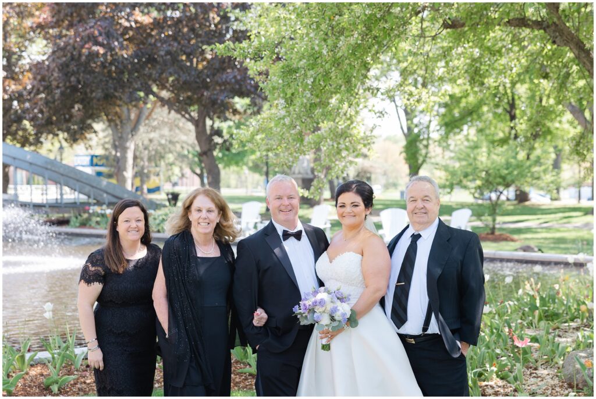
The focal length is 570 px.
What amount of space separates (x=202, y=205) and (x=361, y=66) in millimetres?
3265

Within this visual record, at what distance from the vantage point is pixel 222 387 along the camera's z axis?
422 centimetres

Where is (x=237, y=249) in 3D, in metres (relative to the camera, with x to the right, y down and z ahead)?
(-0.45, 0.37, 4.24)

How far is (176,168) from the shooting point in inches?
2515

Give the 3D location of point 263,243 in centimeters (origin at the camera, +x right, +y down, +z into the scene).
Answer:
(-25, 32, 424)

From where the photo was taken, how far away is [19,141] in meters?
29.5

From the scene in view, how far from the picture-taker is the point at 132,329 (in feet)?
13.8

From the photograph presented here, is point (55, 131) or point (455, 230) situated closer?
point (455, 230)

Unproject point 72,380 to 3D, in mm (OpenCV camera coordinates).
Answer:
(-2197, 1758, 5590)

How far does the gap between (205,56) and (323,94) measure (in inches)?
643

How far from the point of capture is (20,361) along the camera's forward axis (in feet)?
18.7

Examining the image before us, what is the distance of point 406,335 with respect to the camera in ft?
13.0

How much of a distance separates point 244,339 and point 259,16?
6812 mm

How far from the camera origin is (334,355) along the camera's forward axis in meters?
4.05

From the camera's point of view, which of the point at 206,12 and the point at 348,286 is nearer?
the point at 348,286

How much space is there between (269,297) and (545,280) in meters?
8.54

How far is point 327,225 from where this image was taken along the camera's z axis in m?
17.1

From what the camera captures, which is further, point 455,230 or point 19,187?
point 19,187

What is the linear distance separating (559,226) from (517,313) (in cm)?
1731

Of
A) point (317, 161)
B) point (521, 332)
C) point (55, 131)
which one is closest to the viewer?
point (521, 332)

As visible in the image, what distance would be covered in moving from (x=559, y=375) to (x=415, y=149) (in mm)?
22559

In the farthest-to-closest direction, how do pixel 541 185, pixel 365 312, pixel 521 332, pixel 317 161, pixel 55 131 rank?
pixel 55 131 > pixel 541 185 > pixel 317 161 > pixel 521 332 > pixel 365 312

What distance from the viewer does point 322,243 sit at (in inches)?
176
